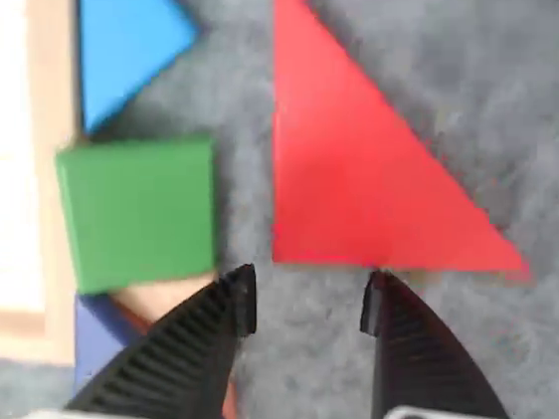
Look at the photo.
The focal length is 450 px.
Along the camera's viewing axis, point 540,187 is 121 mm out.
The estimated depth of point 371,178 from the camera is 119 mm.
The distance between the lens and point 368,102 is 111 mm.
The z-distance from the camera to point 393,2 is 103 mm.
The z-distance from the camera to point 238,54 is 108 mm.
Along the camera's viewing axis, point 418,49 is 108 mm out.
